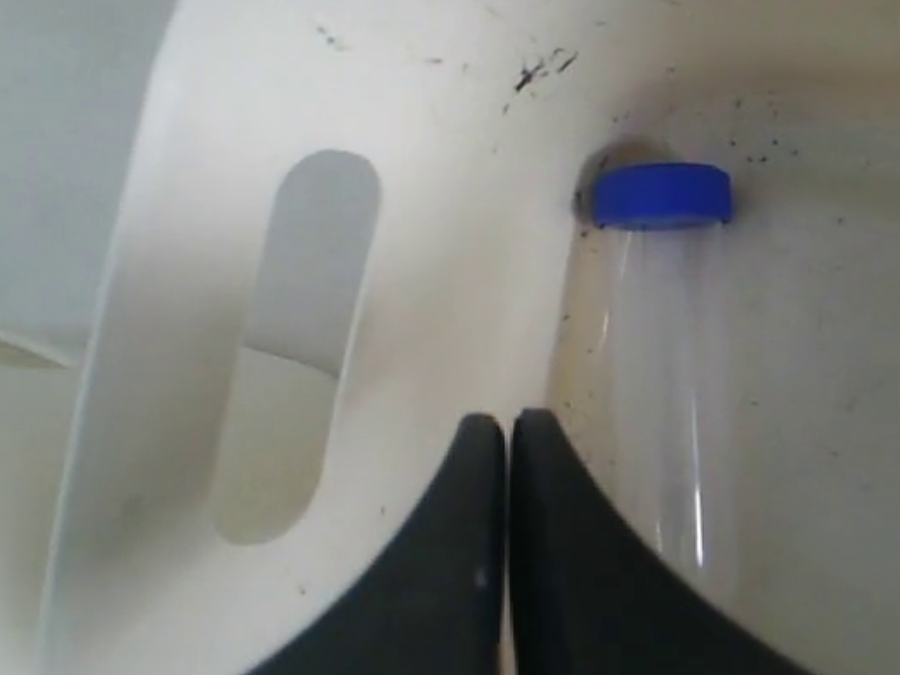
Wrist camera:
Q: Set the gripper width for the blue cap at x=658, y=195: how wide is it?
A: 17 mm
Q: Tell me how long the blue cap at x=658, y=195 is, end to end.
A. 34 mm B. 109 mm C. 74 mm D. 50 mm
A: A
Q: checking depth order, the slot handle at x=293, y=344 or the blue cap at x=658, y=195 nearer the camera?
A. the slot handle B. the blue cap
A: B
